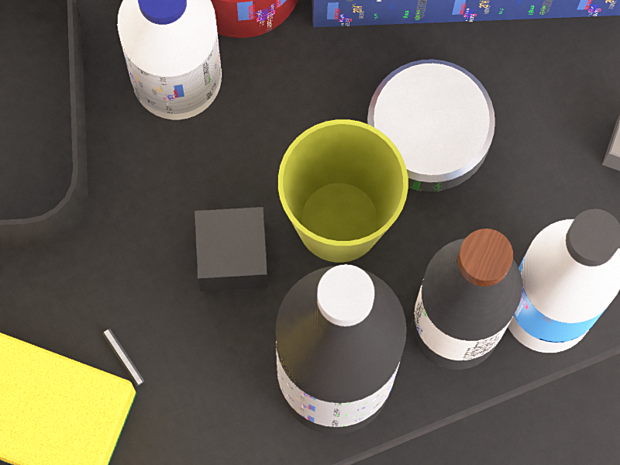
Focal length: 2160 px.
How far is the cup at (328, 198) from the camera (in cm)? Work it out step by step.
Actual span ≈ 8.3 cm
Endpoints: (298, 233), (384, 134)
Span in pixels = √((384 - 298)² + (233 - 134)²) = 131 px
Distance from the camera = focal length · actual span / span in pixels = 2160 · 8.3 / 131 = 136.9 cm
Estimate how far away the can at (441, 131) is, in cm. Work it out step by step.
Actual span ≈ 8.7 cm
Endpoints: (400, 67), (470, 176)
Span in pixels = √((470 - 400)² + (176 - 67)²) = 130 px
Distance from the camera = focal length · actual span / span in pixels = 2160 · 8.7 / 130 = 144.6 cm
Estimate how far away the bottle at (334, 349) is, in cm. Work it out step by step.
Actual span ≈ 7.3 cm
Endpoints: (276, 349), (402, 349)
Span in pixels = 402 - 276 = 126 px
Distance from the camera = focal length · actual span / span in pixels = 2160 · 7.3 / 126 = 125.1 cm
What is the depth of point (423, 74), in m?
1.44
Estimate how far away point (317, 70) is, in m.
1.48
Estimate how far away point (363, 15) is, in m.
1.46
